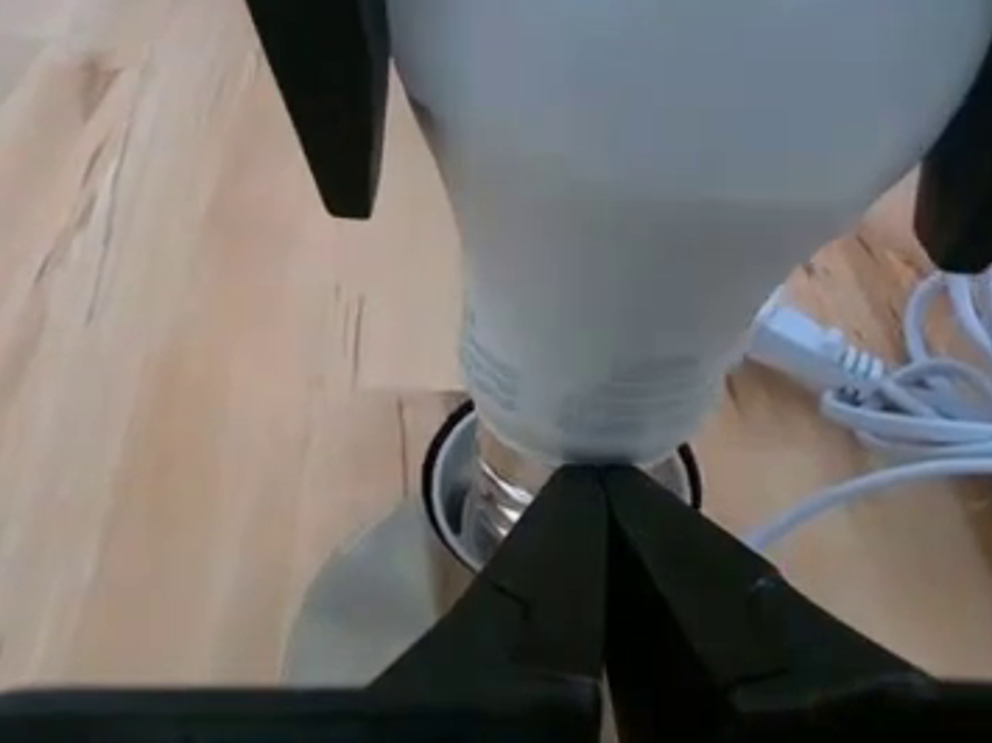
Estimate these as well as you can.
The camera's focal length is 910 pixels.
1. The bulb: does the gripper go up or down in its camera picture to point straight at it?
Up, toward the bulb.
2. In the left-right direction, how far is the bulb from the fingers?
Best guess: 0.2 centimeters right.
